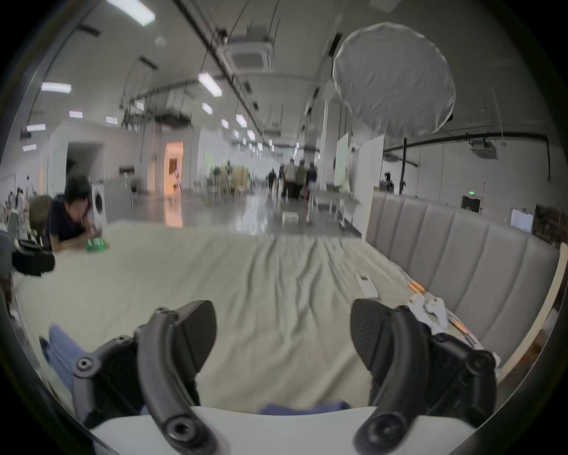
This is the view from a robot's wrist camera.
Pixel x=306, y=172 lies at roughly 6.56 m from the camera.
Of the two, pixel x=404, y=290 and pixel x=184, y=192, the farther is pixel x=184, y=192.
In the real scene, pixel x=258, y=169 and pixel x=306, y=172 are separated by 2.35 m, point to point.
Pixel x=298, y=138 lies at roughly 7.29 m from the camera.
As the crow flies, pixel x=404, y=290 to pixel x=184, y=192 is 7.77 m.
Pixel x=245, y=107 and pixel x=253, y=130 differ in depth, and the closer of them is pixel x=245, y=107.
Measured from the camera, pixel x=258, y=169 is 7.44 m away.
The distance separating pixel x=253, y=130 and pixel x=298, y=138 is roughly 2.16 m.
